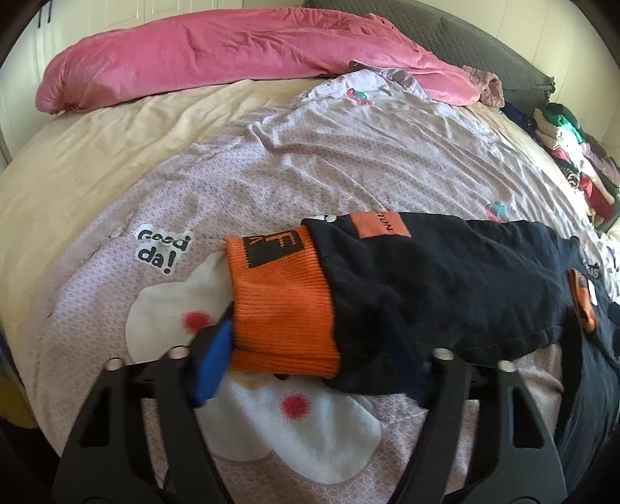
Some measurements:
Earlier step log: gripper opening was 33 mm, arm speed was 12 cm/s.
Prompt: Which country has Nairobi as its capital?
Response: Kenya

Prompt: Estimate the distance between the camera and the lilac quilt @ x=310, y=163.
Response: 20.4 centimetres

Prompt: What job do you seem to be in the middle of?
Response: Probably folding or sorting clothes

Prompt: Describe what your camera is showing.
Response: Two gripper jaws are over a bed where a dark garment with an orange cuff lies on a patterned cover, with a pink bundle and a pile of fabric items further back.

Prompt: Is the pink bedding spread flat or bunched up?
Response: It is bunched up into a long roll.

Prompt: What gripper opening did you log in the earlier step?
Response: 33 mm

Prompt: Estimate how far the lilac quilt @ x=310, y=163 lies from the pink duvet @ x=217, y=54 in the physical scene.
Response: 42.8 centimetres

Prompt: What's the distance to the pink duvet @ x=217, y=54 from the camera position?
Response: 36.3 centimetres

